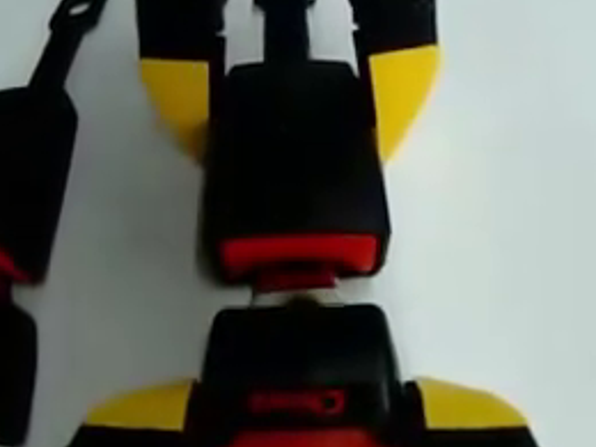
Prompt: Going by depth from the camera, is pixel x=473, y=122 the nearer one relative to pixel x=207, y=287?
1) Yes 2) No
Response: 2) No

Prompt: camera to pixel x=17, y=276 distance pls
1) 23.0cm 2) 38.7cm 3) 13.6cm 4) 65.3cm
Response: 3) 13.6cm

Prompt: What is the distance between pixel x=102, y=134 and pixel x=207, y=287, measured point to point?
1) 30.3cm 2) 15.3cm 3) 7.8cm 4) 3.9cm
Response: 3) 7.8cm

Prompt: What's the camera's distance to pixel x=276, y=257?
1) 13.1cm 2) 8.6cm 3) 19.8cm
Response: 1) 13.1cm

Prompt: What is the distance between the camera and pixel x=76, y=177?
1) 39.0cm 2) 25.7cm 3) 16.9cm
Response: 3) 16.9cm

